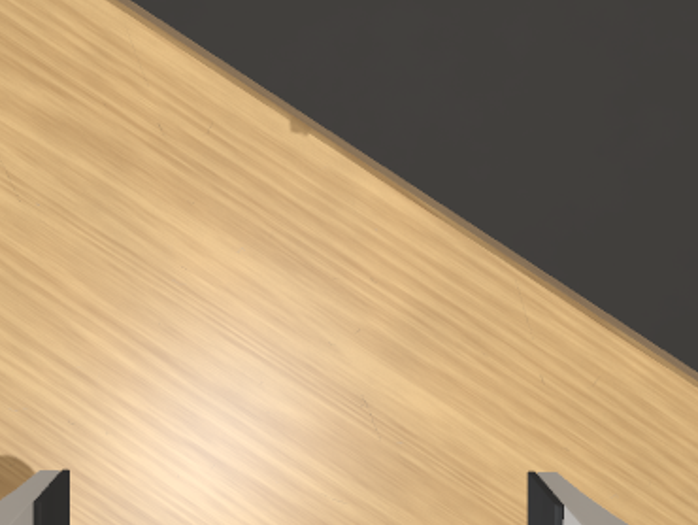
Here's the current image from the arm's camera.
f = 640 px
camera range to the spot at pixel (40,463) (m):
0.287
the spot at pixel (680,240) observed depth (m):
0.856
the spot at pixel (583,471) observed depth (m):
0.269
Euclidean distance the spot at pixel (583,471) to the spot at pixel (680,240) (m):
0.684
the spot at pixel (82,514) range from camera (m):
0.293
